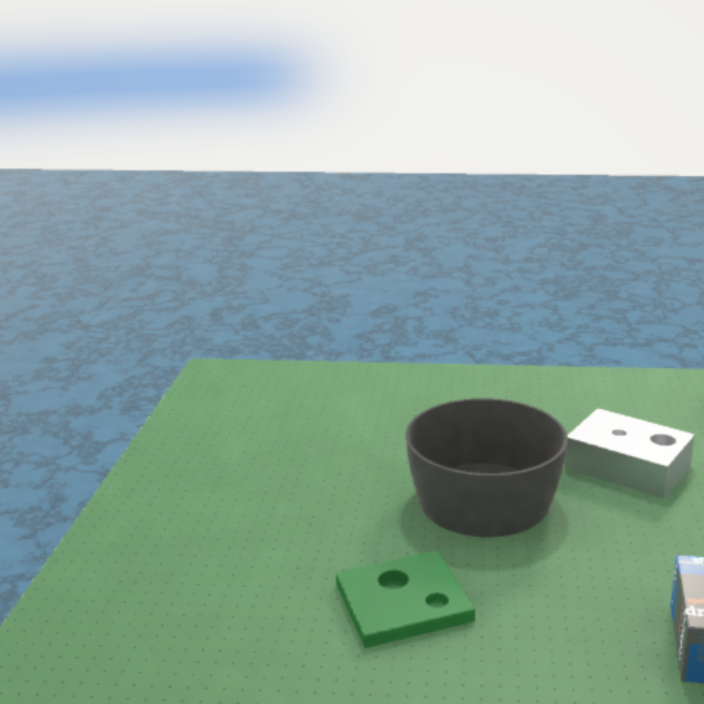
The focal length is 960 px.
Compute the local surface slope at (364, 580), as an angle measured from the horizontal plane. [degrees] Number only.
0
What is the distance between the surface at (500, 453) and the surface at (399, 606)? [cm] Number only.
20.0
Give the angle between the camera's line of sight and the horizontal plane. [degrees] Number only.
23
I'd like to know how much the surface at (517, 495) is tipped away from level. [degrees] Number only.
82
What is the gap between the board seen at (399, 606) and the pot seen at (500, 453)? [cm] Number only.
3.3
